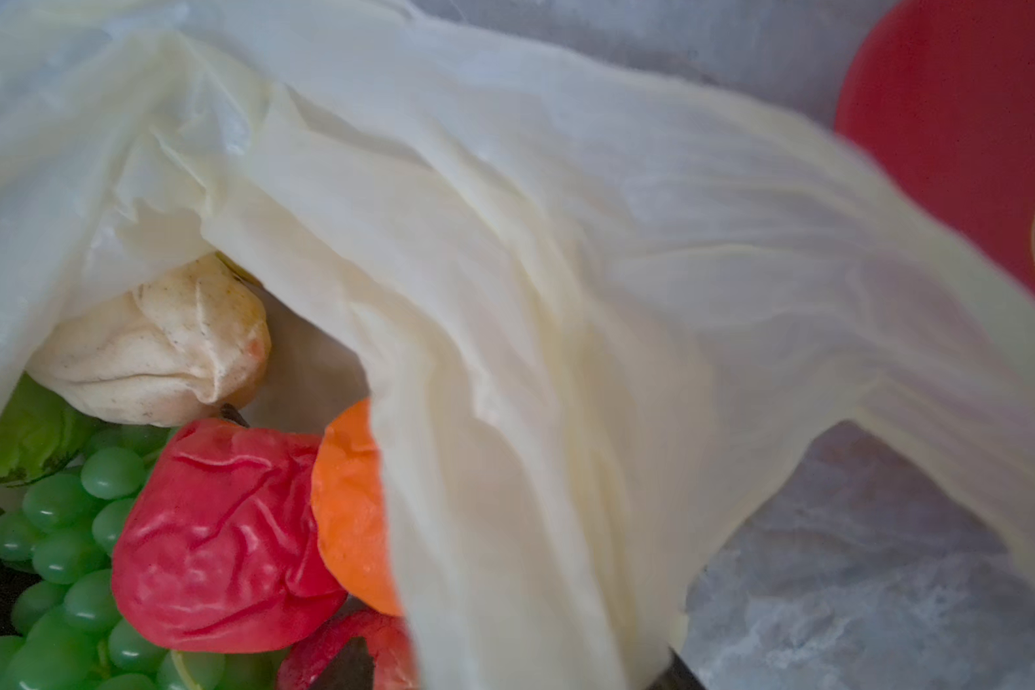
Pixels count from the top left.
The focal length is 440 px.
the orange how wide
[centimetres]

Measured across, the orange comes to 2.0 cm.

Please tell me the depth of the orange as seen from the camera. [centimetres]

The distance between the lens and the orange is 11.9 cm.

